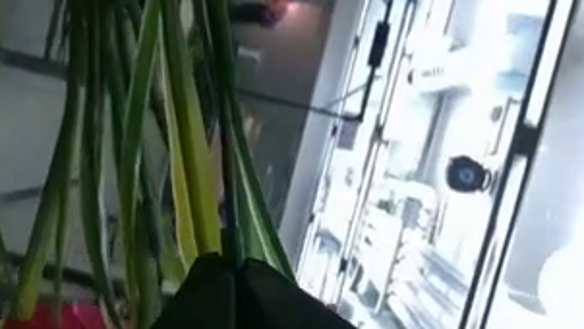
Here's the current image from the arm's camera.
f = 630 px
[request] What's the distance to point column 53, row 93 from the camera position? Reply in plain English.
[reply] Maybe 3.53 m.
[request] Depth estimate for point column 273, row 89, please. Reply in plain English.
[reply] It's 4.18 m away.
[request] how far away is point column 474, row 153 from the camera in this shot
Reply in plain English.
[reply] About 4.29 m.
